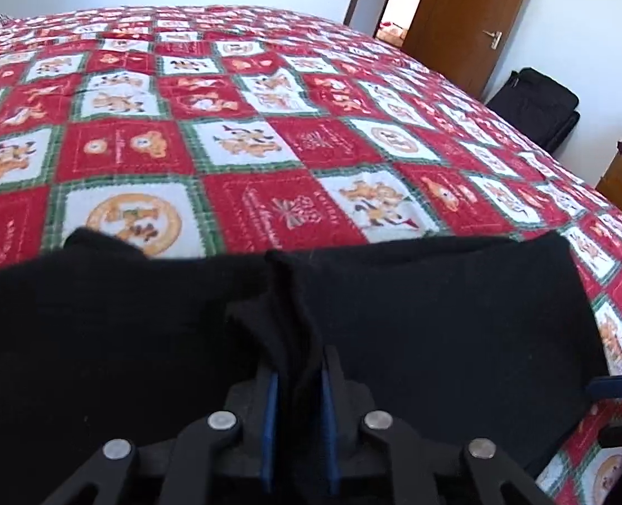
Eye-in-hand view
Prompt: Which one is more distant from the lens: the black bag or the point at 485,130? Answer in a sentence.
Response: It's the black bag.

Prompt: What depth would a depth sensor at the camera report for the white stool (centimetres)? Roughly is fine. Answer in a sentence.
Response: This image doesn't seem to have a white stool in it.

